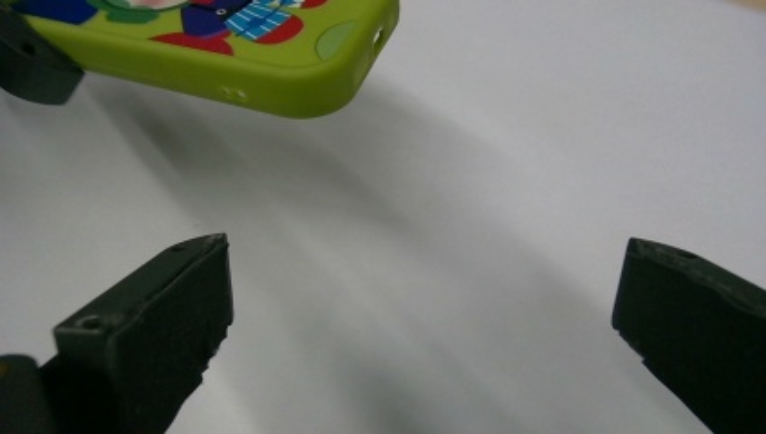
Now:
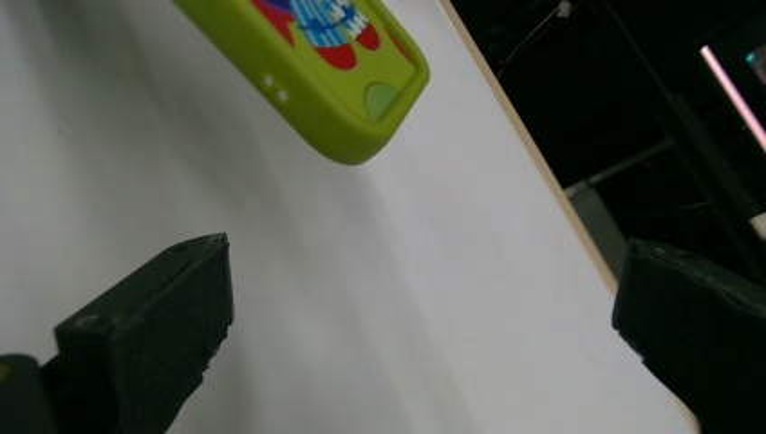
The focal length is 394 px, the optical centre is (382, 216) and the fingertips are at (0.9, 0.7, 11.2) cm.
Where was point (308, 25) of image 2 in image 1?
[245, 28]
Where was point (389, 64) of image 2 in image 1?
[343, 4]
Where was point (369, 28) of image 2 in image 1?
out of view
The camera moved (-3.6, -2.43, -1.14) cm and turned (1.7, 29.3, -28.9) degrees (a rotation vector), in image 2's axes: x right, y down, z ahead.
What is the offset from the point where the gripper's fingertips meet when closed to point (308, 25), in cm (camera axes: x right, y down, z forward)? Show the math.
Same point in image 1: (245, 28)
Lens distortion: small
Corrected for the turn = (245, 28) rotated by (-1.7, -29.3, 28.9) degrees = (121, -124)
Disparity in x = 121 − 308 = -187 px
Pixels from centre = 121 − 382 = -261 px
Depth = (focal length × move right − pixels from centre × move ahead) / disparity = (394 × (-3.6) − (-261) × (-1.14)) / (-187) = (-1418.4 − 297.54) / (-187) = -1715.94 / (-187) = 9.2 cm
Right of the camera = (x − centre x) × depth / focal length = (308 − 382) × 9.2 / 394 = -1.7 cm
Down from the camera = (y − centre y) × depth / focal length = (25 − 216) × 9.2 / 394 = -4.5 cm
Offset = (right, down, depth) − fingertips = (-1.7, -4.5, 9.2) − (0.9, 0.7, 11.2) = (-2.6, -5.2, -2.0) cm
Is that point where the fingertips would close? no
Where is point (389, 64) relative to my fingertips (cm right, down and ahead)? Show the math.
Same point in image 1: (343, 4)
Lens distortion: small
Corrected for the turn = (343, 4) rotated by (-1.7, -29.3, 28.9) degrees = (250, -50)
Disparity in x = 250 − 389 = -139 px
Pixels from centre = 250 − 382 = -132 px
Depth = (focal length × move right − pixels from centre × move ahead) / disparity = (394 × (-3.6) − (-132) × (-1.14)) / (-139) = (-1418.4 − 150.48) / (-139) = -1568.88 / (-139) = 11.3 cm
Right of the camera = (x − centre x) × depth / focal length = (389 − 382) × 11.3 / 394 = 0.2 cm
Down from the camera = (y − centre y) × depth / focal length = (64 − 216) × 11.3 / 394 = -4.4 cm
Offset = (right, down, depth) − fingertips = (0.2, -4.4, 11.3) − (0.9, 0.7, 11.2) = (-0.7, -5.1, 0.1) cm
Is that point where the fingertips would close? no
